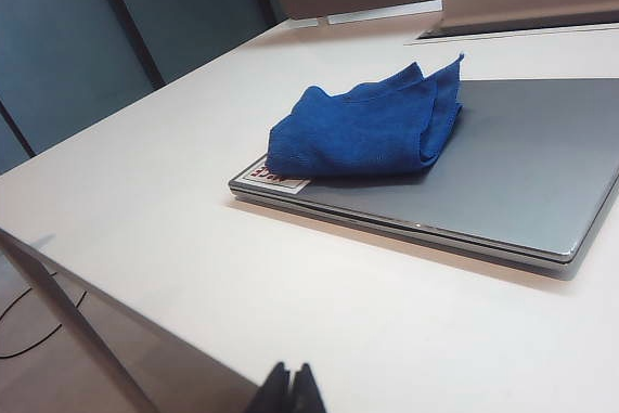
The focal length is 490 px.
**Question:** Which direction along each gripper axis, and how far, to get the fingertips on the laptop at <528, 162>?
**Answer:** 142 mm to the right / 89 mm down / 262 mm forward.

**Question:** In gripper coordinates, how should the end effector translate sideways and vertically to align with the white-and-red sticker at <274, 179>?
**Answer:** 59 mm to the left / 148 mm down.

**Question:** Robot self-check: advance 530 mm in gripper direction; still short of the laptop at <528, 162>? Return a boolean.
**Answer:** False

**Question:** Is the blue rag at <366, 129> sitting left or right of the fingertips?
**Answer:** Right.

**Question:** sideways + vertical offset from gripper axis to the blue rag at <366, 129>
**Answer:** 26 mm to the right / 104 mm down.

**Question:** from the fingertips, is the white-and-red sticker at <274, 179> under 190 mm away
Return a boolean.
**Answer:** False

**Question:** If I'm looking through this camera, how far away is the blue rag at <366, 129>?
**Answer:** 450 mm.

